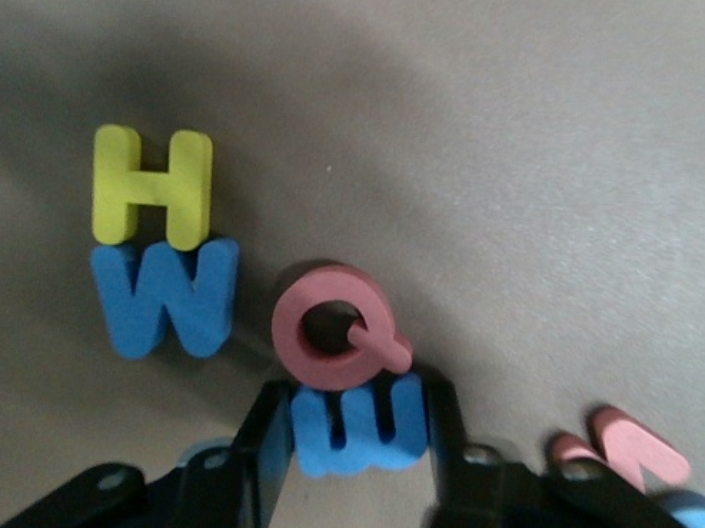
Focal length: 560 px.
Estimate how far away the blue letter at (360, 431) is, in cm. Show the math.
True span ≈ 2.3 cm
Edge pixels: (355, 389), (365, 470)
Span in the image = √((365 - 355)² + (470 - 389)²) = 82 px
Distance from the camera = focal length · true span / span in the image = 560 · 2.3 / 82 = 15.7 cm
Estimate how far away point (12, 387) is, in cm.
16.1
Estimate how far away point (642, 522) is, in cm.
9.2
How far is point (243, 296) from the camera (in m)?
0.156
